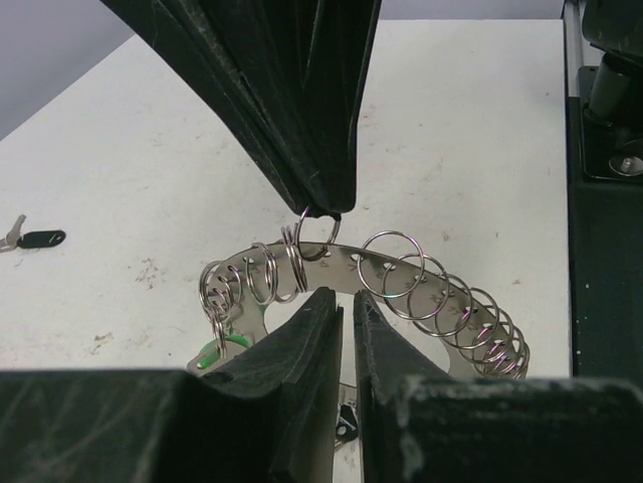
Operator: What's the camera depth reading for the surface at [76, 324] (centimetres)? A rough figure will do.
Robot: 38 cm
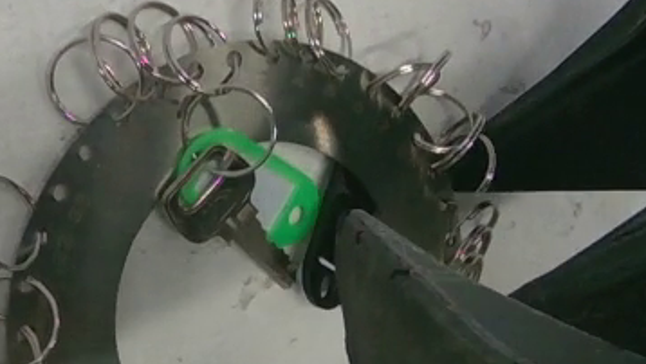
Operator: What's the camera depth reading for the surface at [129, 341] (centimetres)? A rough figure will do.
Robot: 20 cm
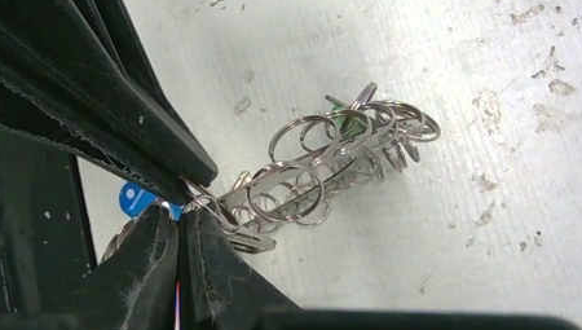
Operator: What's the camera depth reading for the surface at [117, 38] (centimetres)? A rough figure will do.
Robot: 16 cm
